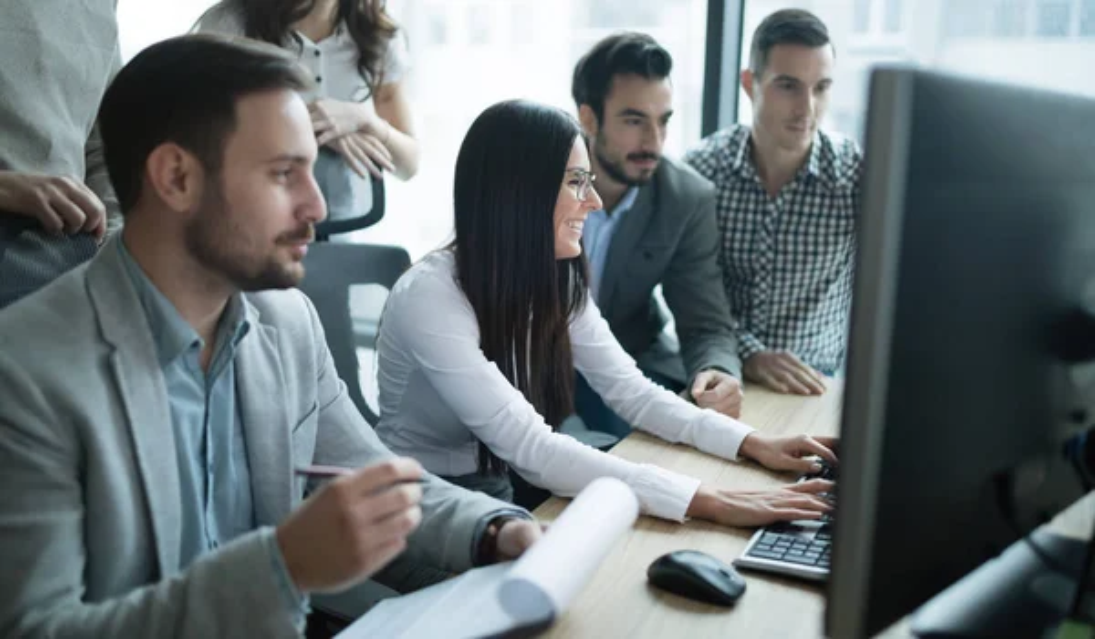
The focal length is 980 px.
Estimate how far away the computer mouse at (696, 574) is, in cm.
102.7
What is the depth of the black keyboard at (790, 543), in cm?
112.2
